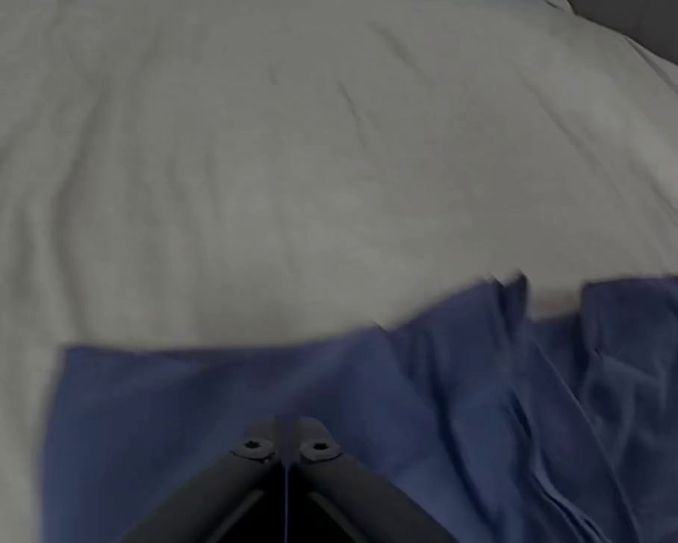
Comparing the spot at pixel (172, 54) with the spot at pixel (108, 240), the nearer to the camera is the spot at pixel (108, 240).
In camera coordinates, the spot at pixel (565, 82) has a depth of 48.6 cm.
The range from the camera to the spot at pixel (233, 461) is 8.6 cm.
The spot at pixel (570, 24) is at a depth of 75.5 cm.
